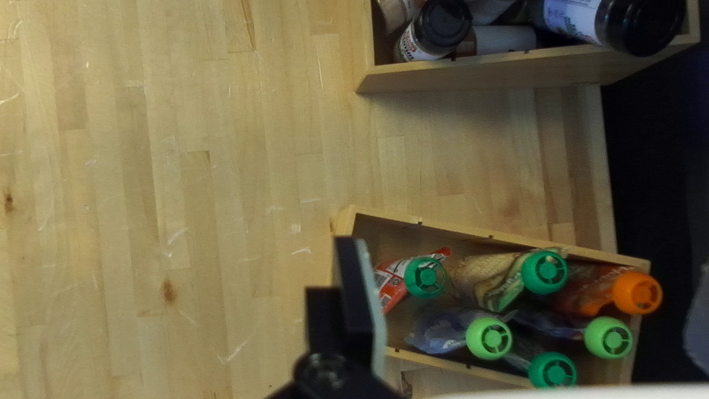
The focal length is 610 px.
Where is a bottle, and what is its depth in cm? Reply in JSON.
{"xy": [618, 11], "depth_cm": 45.4}
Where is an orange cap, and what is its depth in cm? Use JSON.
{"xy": [637, 290], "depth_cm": 45.0}
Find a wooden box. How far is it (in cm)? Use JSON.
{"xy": [568, 66], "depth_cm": 55.7}
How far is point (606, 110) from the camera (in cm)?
74.7
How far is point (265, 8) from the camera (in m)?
0.603
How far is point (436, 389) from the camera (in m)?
0.612
